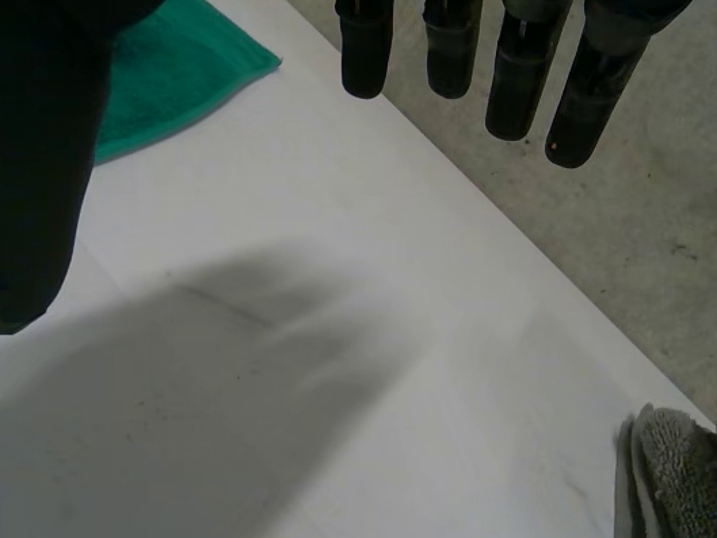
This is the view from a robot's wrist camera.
Measured in 3D, the distance from the spot at (x=88, y=339) to the spot at (x=523, y=199) is 57.0 cm.
Measured in 3D, the distance from the spot at (x=84, y=305) to the spot at (x=270, y=461) is 7.8 cm.
Measured in 3D, the distance from the spot at (x=540, y=481) to the spot at (x=611, y=153) is 44.4 cm.
From the lens, the spot at (x=84, y=305) is about 16.9 cm away.
The estimated depth of the spot at (x=270, y=461) from the camera is 17.2 cm.
